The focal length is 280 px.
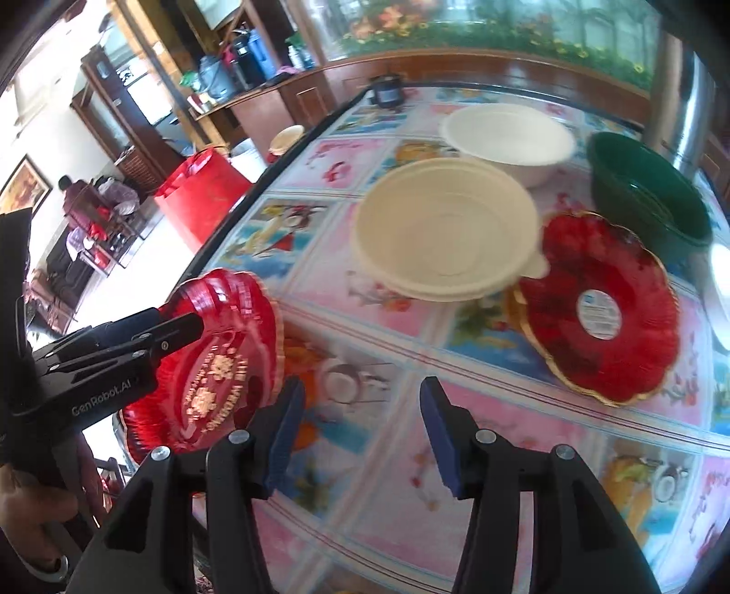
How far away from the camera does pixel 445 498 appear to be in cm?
14.2

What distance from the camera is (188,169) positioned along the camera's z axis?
634mm

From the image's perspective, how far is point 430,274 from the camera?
0.225 meters

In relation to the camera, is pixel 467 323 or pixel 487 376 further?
pixel 467 323

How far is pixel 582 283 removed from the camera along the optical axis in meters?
0.177

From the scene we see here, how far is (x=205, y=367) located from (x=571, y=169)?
468 mm

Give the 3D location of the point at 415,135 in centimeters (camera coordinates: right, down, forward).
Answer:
(7.7, -25.1, 34.4)

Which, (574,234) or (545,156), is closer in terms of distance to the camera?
(574,234)

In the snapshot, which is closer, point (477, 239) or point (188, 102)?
point (477, 239)

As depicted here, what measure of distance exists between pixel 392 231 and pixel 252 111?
1522 millimetres

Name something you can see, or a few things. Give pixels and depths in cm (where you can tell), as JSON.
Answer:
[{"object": "cream bowl", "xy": [447, 238], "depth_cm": 23.6}, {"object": "white bowl", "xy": [507, 135], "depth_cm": 26.8}, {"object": "green bowl", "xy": [648, 201]}]

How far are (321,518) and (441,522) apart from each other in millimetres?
80

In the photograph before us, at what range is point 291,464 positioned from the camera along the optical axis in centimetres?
17.8

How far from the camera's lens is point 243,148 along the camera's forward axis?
5.159ft

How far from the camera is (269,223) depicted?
1.067 feet

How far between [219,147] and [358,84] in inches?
49.49

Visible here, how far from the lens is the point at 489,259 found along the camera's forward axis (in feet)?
0.695

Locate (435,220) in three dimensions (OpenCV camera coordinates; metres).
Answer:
(0.069, -0.083, 0.248)
